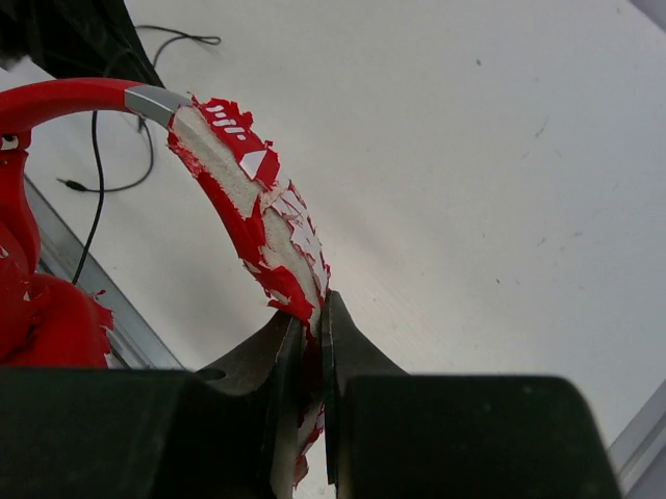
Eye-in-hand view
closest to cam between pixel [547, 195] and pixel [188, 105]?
pixel [188, 105]

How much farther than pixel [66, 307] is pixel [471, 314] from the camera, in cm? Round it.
26

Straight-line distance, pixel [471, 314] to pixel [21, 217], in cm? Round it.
39

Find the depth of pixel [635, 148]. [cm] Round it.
48

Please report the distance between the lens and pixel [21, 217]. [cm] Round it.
14

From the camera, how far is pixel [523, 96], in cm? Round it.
48

